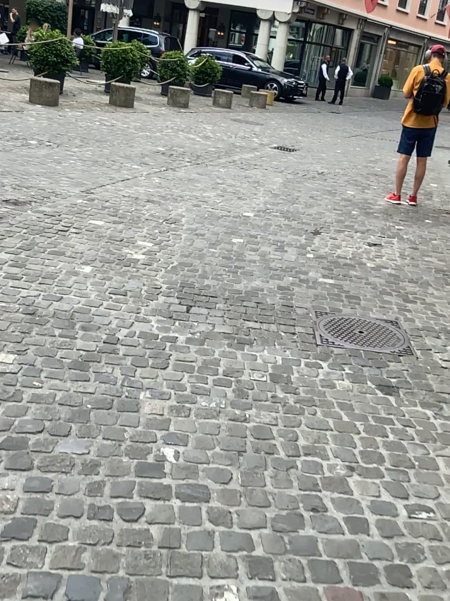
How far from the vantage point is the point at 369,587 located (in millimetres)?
1959

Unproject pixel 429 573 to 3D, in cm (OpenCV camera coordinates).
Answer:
(58, 77, 204)

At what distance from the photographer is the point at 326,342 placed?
12.0ft

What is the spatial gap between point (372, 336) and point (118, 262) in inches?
64.6

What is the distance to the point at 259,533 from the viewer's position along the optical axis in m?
2.12

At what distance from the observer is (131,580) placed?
1.87 m

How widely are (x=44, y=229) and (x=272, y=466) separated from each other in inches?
119

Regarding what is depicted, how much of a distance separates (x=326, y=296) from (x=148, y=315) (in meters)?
1.23

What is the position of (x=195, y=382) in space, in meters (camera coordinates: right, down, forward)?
(-0.12, 0.35, 3.03)

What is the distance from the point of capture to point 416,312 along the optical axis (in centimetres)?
433

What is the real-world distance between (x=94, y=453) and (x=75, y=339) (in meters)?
0.97

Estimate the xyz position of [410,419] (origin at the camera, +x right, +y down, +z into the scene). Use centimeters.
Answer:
(76, 49, 295)

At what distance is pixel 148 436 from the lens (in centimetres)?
257

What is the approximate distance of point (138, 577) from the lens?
1888mm

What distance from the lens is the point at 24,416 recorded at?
259 centimetres

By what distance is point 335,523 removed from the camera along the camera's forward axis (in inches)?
87.3

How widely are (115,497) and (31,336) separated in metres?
1.27
